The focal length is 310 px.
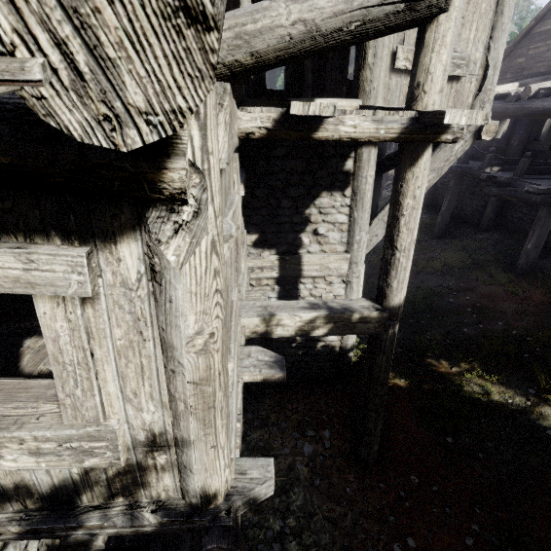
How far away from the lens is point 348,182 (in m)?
6.18

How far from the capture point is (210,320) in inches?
70.5

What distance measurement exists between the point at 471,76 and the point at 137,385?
23.5 feet

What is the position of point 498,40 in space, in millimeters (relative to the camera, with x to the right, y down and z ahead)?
(3832, -4039, 5367)

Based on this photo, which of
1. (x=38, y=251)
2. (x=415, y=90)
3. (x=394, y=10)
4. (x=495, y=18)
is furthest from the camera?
(x=495, y=18)

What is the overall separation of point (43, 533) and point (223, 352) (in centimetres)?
196

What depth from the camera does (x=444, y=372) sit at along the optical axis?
25.2 ft

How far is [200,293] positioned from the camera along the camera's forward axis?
1.69 m

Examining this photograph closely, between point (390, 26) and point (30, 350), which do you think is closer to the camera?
point (390, 26)

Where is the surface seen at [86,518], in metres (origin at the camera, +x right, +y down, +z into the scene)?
(-1.41, 1.80, 2.31)

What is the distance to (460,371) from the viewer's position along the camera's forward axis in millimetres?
7594

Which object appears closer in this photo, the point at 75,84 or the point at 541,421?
the point at 75,84

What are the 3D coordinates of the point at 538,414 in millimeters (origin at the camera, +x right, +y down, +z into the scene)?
(5345, 2819, 6407)

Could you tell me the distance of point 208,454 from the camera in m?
2.19

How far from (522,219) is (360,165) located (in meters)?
10.6

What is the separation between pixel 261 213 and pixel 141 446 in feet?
15.7

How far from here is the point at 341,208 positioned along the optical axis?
6389 mm

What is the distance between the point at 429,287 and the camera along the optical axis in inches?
402

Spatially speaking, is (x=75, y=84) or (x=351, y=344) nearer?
(x=75, y=84)

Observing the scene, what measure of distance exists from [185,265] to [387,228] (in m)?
3.59

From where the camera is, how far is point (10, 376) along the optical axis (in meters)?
3.38

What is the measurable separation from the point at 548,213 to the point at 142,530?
12005mm

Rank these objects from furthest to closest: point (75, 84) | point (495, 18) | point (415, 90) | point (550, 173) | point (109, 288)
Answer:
point (550, 173) → point (495, 18) → point (415, 90) → point (109, 288) → point (75, 84)
